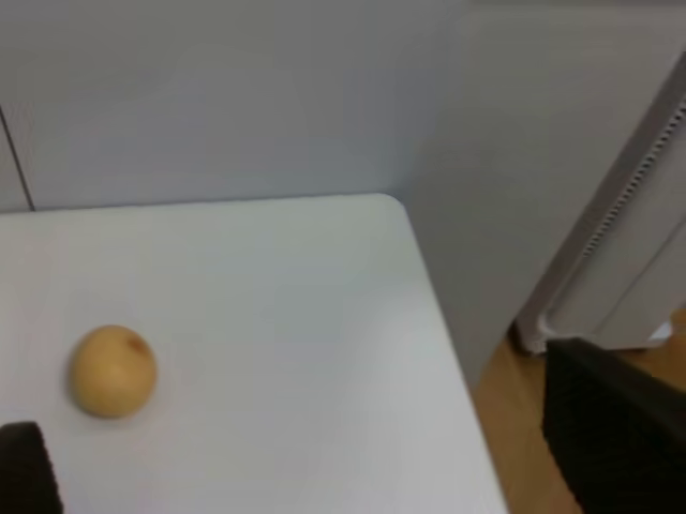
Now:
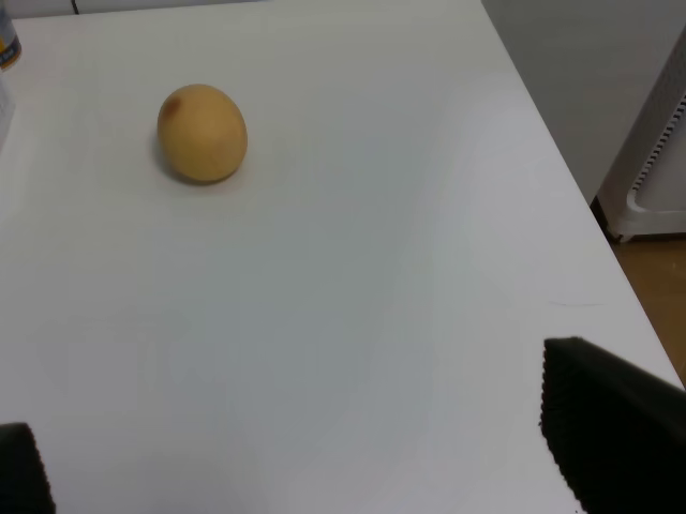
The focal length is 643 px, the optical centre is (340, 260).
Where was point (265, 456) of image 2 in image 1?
out of view
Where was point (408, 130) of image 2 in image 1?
[308, 352]
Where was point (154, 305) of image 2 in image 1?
out of view
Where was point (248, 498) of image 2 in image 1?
out of view
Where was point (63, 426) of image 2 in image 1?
out of view
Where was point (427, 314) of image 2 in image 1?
out of view
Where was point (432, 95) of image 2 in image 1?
[332, 314]
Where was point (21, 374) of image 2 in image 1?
out of view
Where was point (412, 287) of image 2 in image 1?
out of view
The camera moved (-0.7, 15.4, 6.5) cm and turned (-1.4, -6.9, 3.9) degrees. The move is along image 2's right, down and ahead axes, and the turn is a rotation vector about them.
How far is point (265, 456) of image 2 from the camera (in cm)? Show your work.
Match in image 1: out of view, so can't triangulate
Estimated depth ≈ 30.2 cm
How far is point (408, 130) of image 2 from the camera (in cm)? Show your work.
Match in image 1: (308, 352)
Lens distortion: small
Without the rotation = (308, 352) rotated by (1.4, 6.9, -3.9) degrees = (391, 335)
Shift in y = 335 - 130 = 205 px
Pixels from centre = 335 - 260 = 75 px
Depth = (focal length · move down - pixels from centre · move ahead) / shift = (643 · 15.4 - 75 · 6.5) / 205 = (9902.2 - 487.5) / 205 = 9414.7 / 205 = 45.9 cm
